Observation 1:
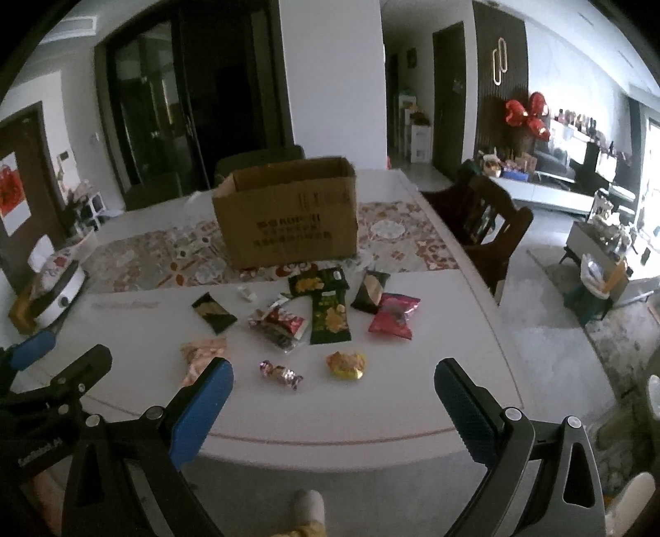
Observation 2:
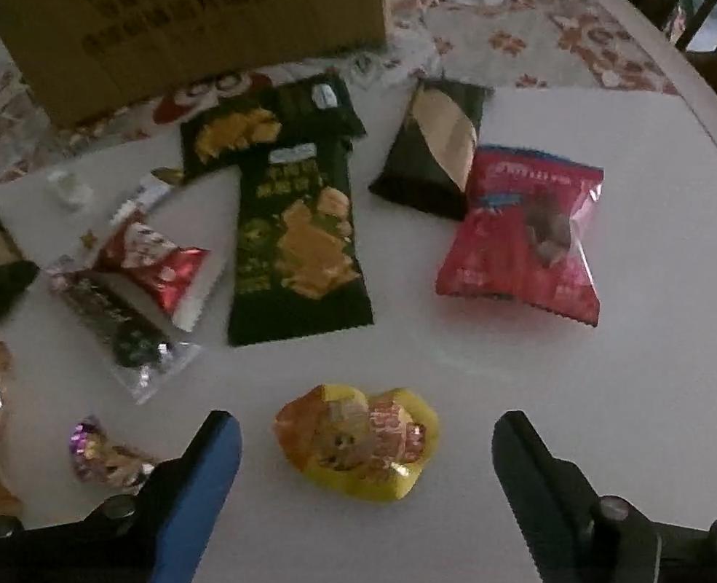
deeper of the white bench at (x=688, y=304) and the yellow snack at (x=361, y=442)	the white bench
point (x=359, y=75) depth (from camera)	23 centimeters
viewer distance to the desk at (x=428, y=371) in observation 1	27 centimeters
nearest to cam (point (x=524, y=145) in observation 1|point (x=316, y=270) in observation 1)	point (x=316, y=270) in observation 1
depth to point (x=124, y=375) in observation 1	28 centimeters
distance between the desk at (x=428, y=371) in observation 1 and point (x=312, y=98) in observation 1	155 centimeters
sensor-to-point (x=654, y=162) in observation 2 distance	18 centimeters
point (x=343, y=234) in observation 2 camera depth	16 centimeters
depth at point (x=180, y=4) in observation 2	19 centimeters
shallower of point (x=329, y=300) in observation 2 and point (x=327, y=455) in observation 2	point (x=327, y=455) in observation 2
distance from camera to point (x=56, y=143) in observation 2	24 centimeters
